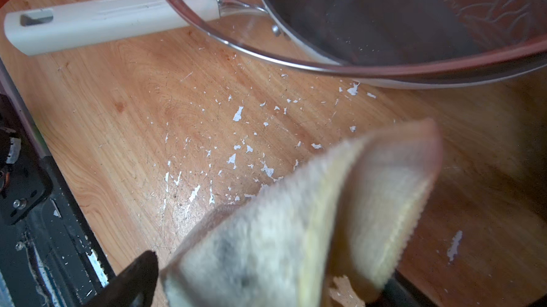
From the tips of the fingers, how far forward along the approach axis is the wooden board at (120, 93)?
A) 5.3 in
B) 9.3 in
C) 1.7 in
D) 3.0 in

B

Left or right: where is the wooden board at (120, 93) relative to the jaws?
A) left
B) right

A

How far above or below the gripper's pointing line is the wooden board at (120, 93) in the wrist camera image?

Up 0.6 in.

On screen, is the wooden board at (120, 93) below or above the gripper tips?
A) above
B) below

A

